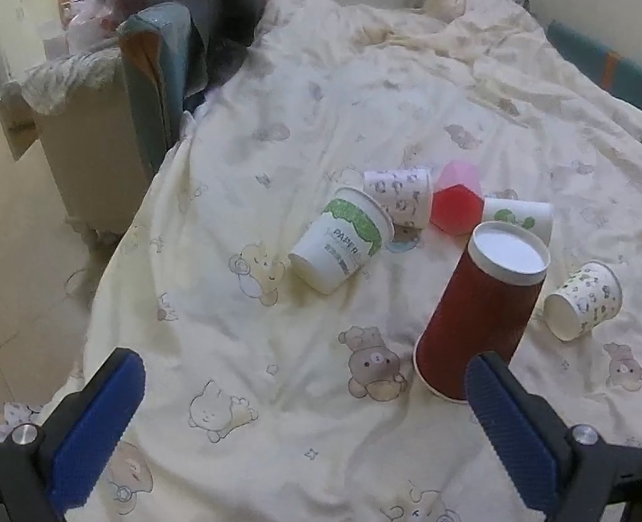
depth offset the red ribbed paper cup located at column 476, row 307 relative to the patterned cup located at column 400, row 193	-151 mm
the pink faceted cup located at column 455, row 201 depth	407 mm
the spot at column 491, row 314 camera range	232 mm
